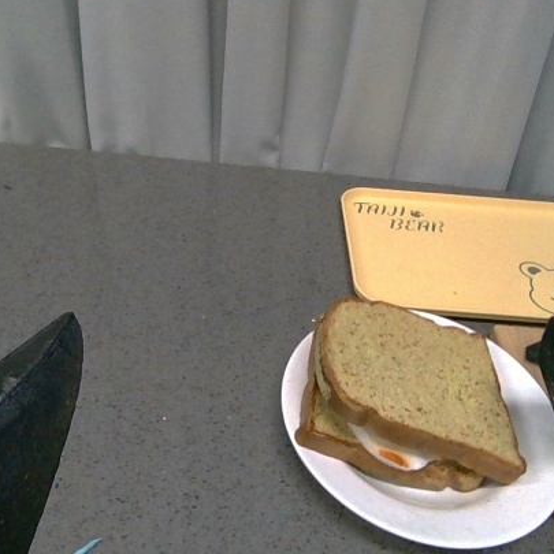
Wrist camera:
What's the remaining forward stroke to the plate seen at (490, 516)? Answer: 12.5 cm ahead.
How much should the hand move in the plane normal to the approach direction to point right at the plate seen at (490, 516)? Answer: Move 13.6 cm right and 25.5 cm down.
